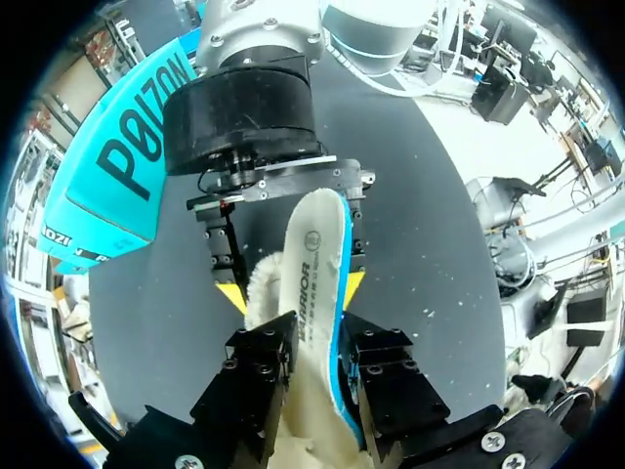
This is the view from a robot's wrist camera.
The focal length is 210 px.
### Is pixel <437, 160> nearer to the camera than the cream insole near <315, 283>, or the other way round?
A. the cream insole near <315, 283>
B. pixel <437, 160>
A

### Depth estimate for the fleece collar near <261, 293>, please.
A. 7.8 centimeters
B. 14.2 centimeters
B

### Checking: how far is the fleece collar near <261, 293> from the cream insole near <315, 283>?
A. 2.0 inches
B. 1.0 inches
A

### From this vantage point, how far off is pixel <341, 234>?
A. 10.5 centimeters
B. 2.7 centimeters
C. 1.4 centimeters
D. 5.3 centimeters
A

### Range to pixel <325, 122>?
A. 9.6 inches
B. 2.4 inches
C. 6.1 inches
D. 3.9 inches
A

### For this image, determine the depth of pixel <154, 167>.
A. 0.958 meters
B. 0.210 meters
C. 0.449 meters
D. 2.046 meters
B

